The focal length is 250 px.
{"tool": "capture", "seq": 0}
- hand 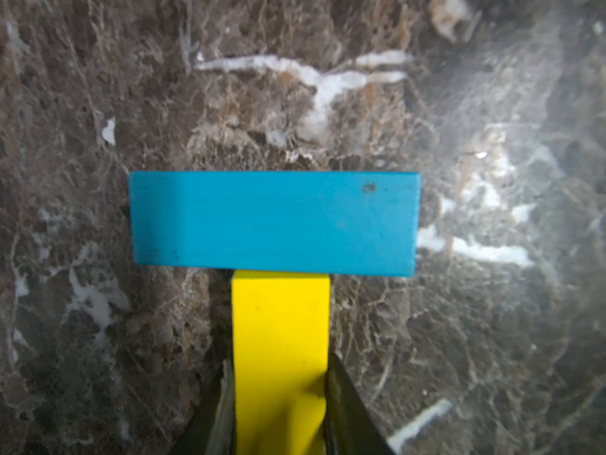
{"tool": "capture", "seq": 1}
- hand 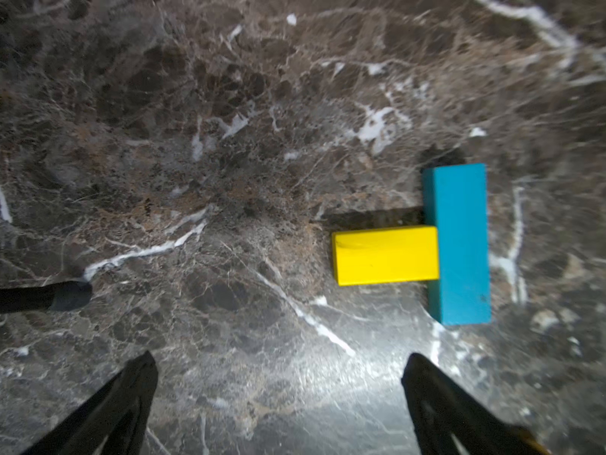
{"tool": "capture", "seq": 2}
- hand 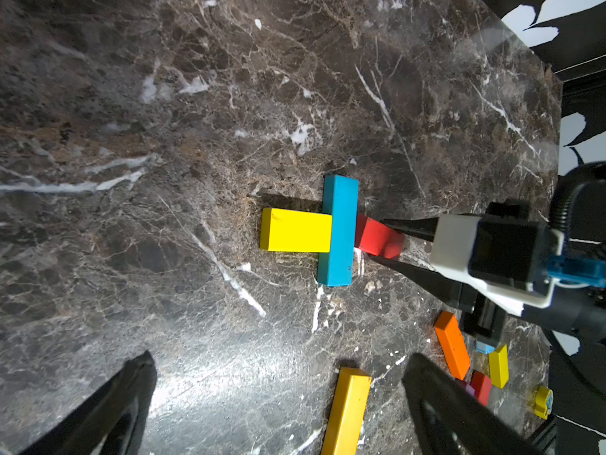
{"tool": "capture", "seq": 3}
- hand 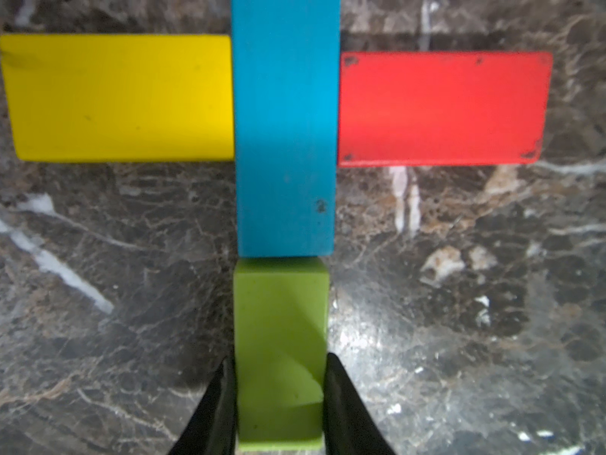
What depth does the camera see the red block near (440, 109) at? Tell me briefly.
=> I'd estimate 7.6cm.
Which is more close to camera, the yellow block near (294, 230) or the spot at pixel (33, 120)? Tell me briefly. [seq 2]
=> The spot at pixel (33, 120), it seems.
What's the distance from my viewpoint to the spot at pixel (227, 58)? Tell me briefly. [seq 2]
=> It's about 17.5cm away.
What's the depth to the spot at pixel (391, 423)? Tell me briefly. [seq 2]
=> It's roughly 30.8cm from the lens.
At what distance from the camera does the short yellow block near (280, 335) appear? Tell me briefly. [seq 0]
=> Estimated at 8.0cm.
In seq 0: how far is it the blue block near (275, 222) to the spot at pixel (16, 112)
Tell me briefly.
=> They're about 11.2cm apart.
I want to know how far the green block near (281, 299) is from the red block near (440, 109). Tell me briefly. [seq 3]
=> It comes to 7.0cm.
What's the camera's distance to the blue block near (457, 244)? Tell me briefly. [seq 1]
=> Roughly 16.3cm from the viewpoint.
